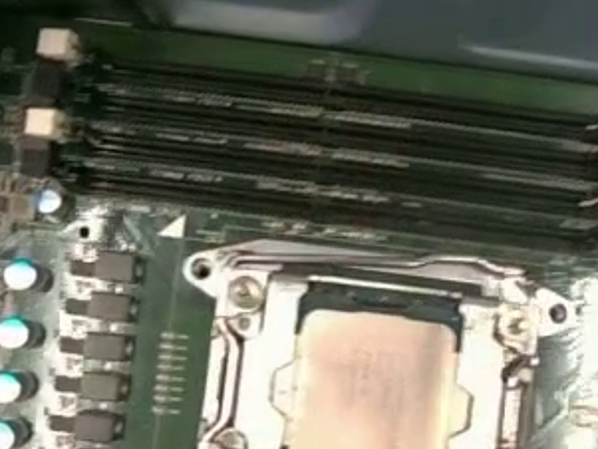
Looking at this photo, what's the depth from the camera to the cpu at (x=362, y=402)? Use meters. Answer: 0.197
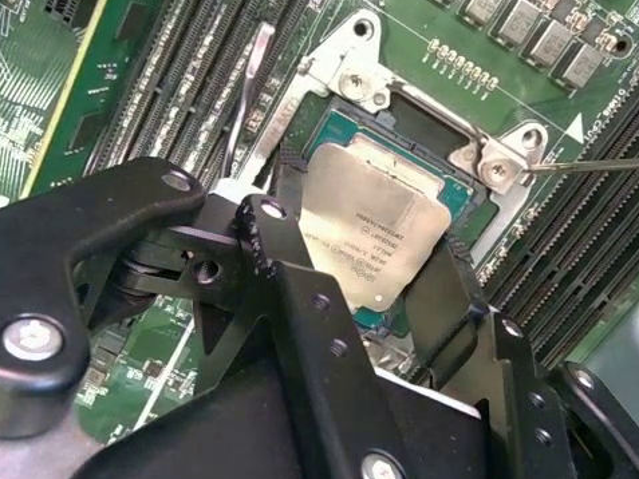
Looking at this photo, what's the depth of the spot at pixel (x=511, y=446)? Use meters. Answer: 0.081
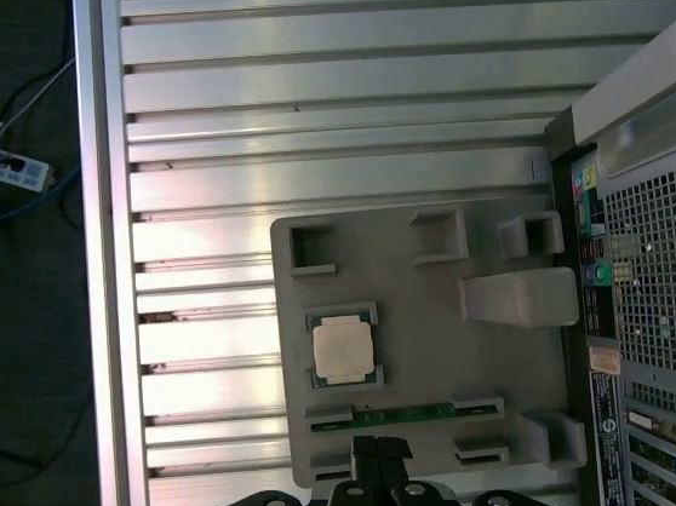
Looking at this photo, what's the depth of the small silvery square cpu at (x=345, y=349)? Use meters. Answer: 0.349
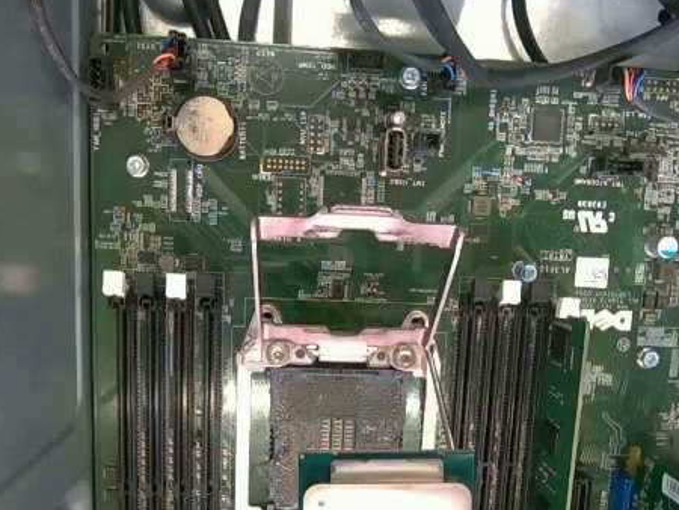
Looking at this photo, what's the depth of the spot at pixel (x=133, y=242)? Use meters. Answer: 0.217
